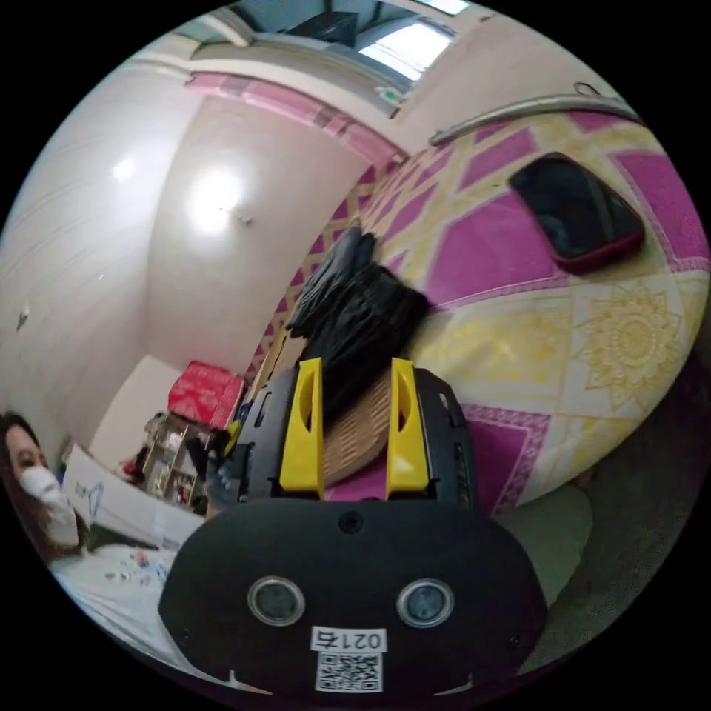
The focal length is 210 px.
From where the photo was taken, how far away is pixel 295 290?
2.050 meters

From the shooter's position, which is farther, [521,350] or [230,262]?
[230,262]

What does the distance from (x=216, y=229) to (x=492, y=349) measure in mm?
2423

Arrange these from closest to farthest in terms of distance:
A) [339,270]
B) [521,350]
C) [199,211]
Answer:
[521,350] → [339,270] → [199,211]

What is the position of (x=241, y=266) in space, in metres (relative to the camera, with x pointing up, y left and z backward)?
(0.985, 1.192, -1.852)

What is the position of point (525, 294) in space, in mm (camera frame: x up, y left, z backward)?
(49, -123, -120)

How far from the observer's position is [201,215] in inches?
55.85

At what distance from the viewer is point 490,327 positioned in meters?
0.140

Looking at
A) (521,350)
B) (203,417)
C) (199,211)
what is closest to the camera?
(521,350)

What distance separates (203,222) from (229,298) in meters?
0.907

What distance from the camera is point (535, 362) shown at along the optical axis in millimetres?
101

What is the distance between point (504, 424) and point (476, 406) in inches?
0.98

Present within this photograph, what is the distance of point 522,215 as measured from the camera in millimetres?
135

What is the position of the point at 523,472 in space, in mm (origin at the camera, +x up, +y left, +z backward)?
(-59, -89, -82)

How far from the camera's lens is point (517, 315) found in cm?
12.2

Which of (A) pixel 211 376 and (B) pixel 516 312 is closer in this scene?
(B) pixel 516 312

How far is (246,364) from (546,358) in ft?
10.517

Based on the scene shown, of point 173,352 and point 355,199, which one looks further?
point 173,352

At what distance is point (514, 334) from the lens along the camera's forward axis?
12.0 centimetres

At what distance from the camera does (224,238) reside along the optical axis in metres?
1.622

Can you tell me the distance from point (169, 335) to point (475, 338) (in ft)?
11.790

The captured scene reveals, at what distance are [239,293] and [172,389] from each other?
173.6 cm

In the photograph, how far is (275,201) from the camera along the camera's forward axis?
146.0 cm
